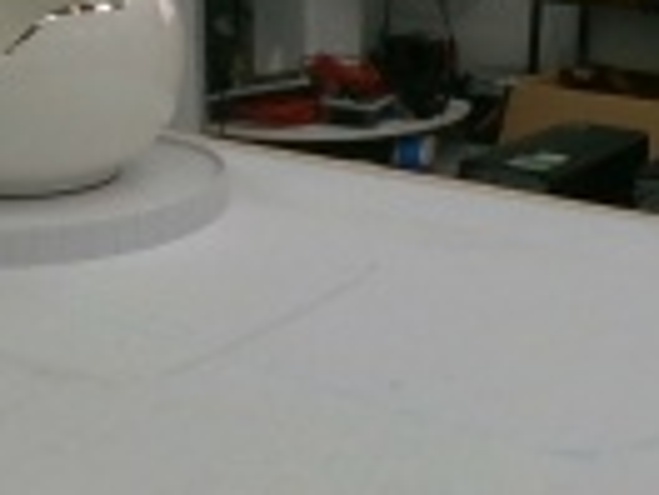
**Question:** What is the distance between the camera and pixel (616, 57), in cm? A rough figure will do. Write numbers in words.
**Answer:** three hundred thirteen centimetres

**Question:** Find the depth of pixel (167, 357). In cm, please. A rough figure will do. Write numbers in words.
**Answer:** thirty-two centimetres

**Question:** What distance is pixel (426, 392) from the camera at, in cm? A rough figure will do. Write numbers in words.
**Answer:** thirty centimetres

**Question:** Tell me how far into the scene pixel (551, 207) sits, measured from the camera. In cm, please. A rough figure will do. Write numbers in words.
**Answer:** forty-seven centimetres

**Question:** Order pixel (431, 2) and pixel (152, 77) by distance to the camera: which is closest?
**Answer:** pixel (152, 77)

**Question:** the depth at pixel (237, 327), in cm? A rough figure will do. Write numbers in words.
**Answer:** thirty-four centimetres

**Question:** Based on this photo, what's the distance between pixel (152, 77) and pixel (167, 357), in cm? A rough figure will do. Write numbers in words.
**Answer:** fifteen centimetres

